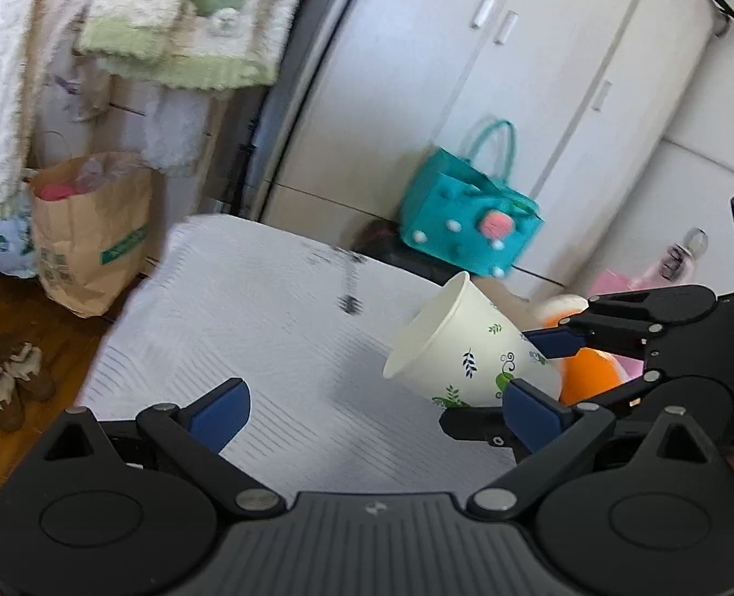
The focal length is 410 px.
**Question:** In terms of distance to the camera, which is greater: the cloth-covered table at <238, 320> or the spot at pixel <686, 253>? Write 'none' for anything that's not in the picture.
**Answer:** the spot at pixel <686, 253>

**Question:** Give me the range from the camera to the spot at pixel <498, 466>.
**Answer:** 262 millimeters

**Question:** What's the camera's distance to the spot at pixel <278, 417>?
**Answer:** 222 millimeters

